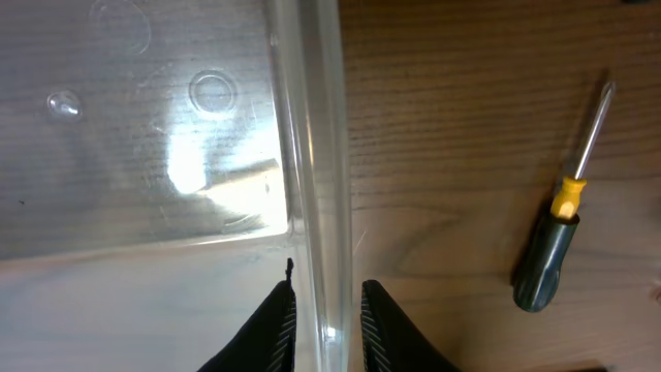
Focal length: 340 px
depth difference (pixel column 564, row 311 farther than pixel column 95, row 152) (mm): 105
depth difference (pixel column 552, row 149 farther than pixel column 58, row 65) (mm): 45
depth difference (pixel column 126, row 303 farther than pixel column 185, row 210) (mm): 30
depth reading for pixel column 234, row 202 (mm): 172
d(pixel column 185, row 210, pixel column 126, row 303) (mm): 82
